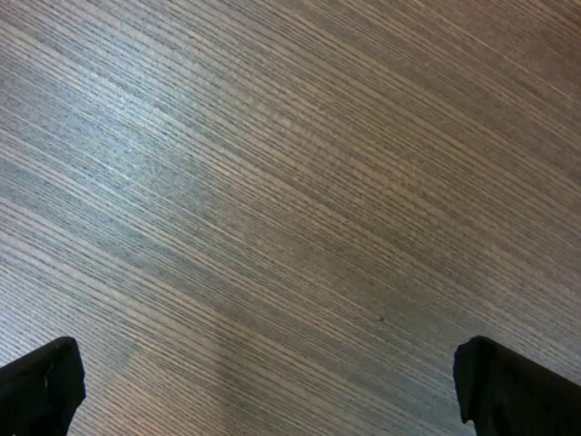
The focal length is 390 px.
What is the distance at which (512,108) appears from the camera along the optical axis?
20.0 cm

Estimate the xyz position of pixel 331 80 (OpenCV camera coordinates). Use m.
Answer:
(0.020, -0.067, 0.193)

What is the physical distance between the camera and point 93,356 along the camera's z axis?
7.23 inches

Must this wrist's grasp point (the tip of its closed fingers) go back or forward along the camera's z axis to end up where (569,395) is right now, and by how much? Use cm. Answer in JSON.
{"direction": "back", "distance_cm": 2.9}

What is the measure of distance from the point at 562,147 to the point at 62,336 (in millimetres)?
264

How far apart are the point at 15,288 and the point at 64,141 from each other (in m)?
0.074

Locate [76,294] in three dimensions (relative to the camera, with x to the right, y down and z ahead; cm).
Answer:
(-10.2, 3.7, 18.3)

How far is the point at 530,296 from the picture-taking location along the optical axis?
0.201 m

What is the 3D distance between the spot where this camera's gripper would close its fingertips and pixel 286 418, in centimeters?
11.5

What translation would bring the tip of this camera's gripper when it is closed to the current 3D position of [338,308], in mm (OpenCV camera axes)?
(28, 10, 98)

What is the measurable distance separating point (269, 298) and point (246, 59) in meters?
0.116

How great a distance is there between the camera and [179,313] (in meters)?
0.187

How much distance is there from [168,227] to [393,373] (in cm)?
13.2

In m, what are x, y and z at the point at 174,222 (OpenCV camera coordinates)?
(-0.056, 0.002, 0.187)

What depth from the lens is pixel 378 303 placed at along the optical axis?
19.5 cm

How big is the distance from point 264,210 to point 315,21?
3.77 inches

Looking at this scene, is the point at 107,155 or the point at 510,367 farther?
the point at 107,155

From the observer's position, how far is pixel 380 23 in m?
0.195

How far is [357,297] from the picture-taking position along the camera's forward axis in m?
0.194

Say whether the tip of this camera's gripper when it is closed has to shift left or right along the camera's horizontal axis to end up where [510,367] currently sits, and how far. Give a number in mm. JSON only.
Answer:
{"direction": "right", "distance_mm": 48}

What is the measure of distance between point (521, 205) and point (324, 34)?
13.0 cm

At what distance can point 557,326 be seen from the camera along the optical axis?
202 mm

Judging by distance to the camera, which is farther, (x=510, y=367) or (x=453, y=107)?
(x=453, y=107)

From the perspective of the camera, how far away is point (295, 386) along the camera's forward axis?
19.1 cm

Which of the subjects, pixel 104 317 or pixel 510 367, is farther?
pixel 104 317
